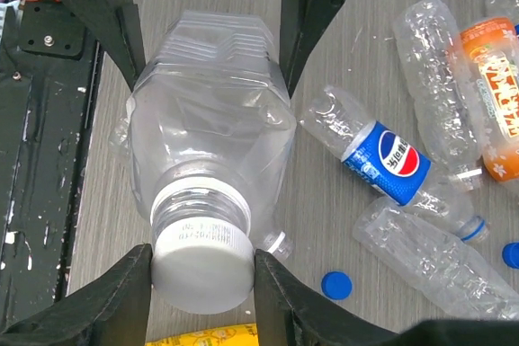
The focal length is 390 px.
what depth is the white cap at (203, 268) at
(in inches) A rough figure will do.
5in
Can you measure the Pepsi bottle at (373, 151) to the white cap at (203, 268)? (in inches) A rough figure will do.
12in
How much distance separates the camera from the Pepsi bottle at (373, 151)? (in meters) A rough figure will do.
0.39m
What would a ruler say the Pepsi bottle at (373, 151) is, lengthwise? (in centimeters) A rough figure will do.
22cm
